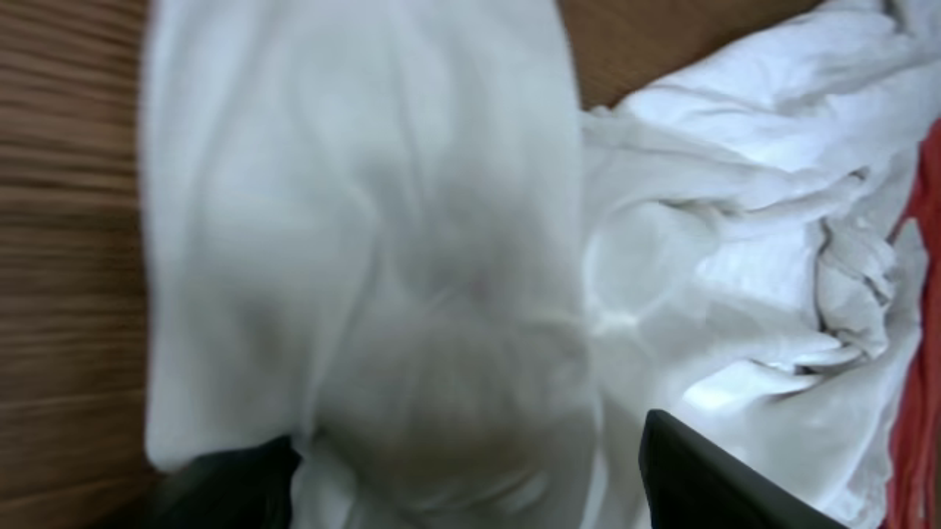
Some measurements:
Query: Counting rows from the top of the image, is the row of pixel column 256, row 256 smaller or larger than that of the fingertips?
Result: The row number is smaller for pixel column 256, row 256.
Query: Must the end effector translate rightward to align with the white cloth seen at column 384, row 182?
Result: no
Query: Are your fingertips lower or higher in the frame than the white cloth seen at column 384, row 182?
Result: The fingertips are lower in the frame.
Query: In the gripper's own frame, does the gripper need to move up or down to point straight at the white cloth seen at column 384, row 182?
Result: The gripper should go up.
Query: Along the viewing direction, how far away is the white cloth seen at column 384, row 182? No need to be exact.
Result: 106 millimeters, roughly.
